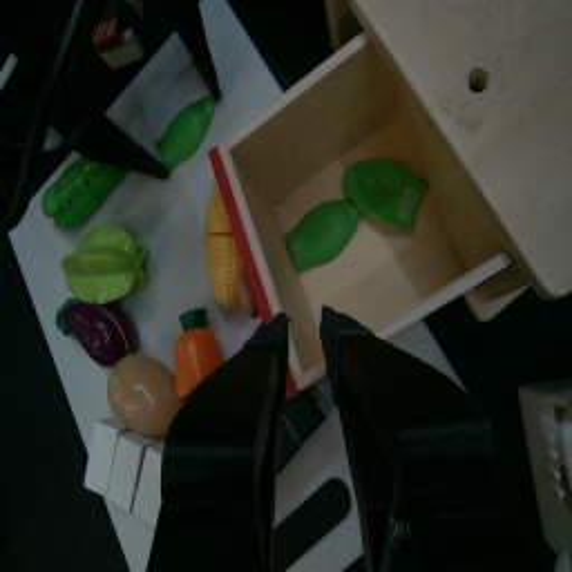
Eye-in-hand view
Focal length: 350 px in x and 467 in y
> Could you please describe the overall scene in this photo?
A black two-fingered gripper reaches over an open wooden drawer with a red-edged front, which has green leaf-shaped pieces inside. Beside the drawer, toy vegetables, a brown egg-shaped object and some white blocks rest on a pale surface. The surroundings are dim and mostly dark.
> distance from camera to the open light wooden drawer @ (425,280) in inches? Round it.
approx. 10 inches
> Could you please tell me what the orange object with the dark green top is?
A toy carrot
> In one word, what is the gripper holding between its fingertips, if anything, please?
Nothing
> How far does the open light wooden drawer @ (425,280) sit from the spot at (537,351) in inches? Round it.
approx. 3 inches
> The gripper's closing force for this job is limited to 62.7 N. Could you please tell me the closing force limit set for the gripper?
The gripper's closing force is limited to 62.7 N.
